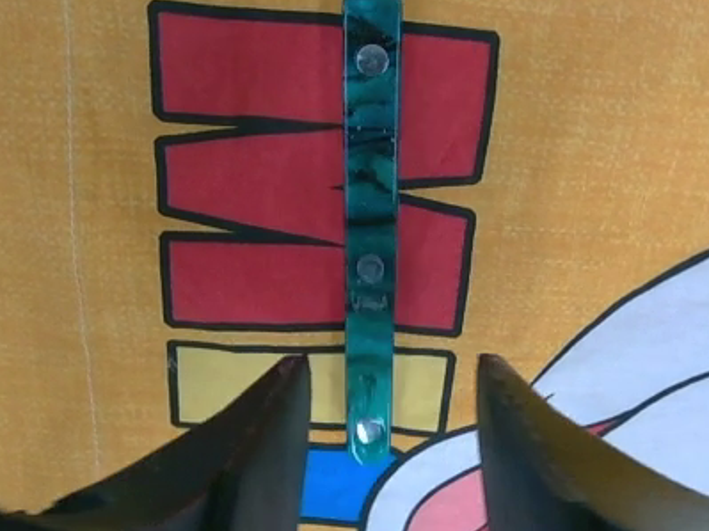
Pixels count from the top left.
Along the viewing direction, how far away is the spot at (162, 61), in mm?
149 mm
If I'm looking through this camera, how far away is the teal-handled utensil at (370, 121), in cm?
15.2 cm
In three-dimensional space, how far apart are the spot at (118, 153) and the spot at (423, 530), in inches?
5.4 in
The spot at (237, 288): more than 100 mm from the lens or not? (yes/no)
Yes
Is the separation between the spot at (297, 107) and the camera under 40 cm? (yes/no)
Yes
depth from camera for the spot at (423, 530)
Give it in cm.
20.5 cm
